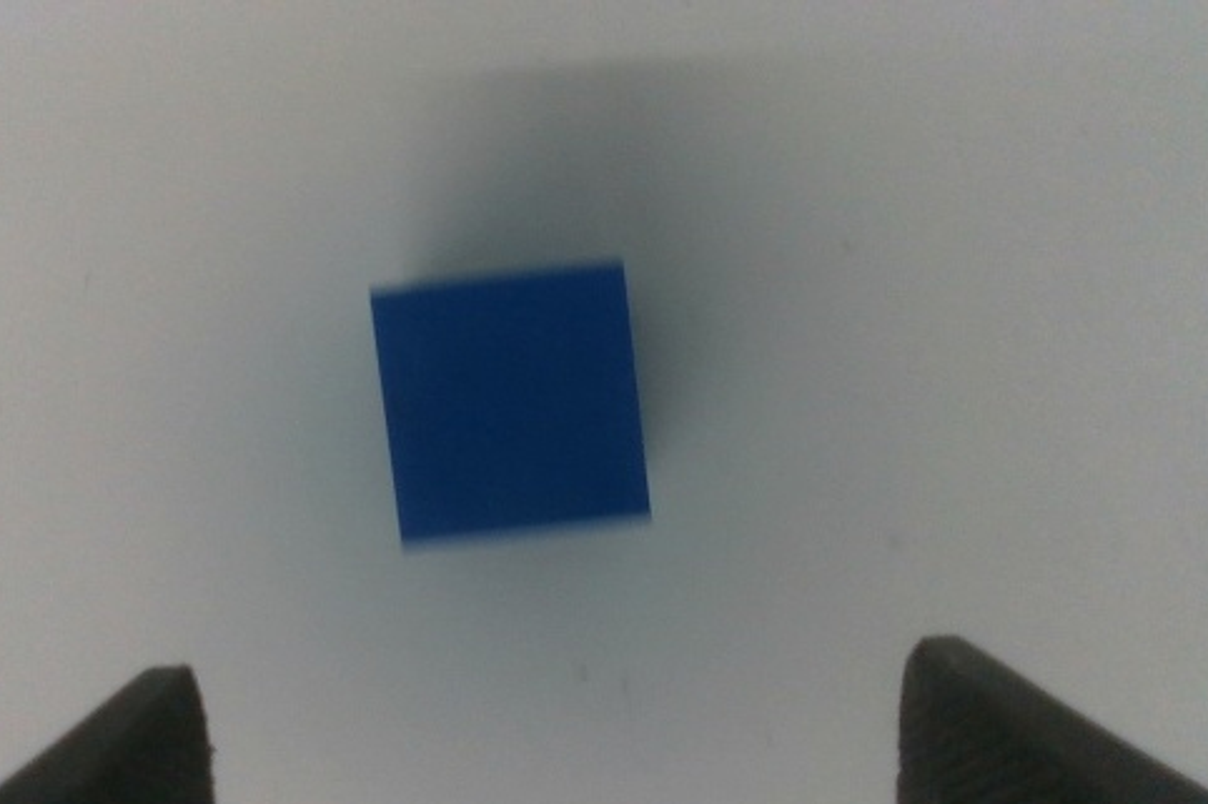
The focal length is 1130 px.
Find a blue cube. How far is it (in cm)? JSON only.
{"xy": [507, 346], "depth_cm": 21.5}
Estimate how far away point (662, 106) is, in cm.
26.4
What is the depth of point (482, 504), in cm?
21.7
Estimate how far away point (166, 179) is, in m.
0.264
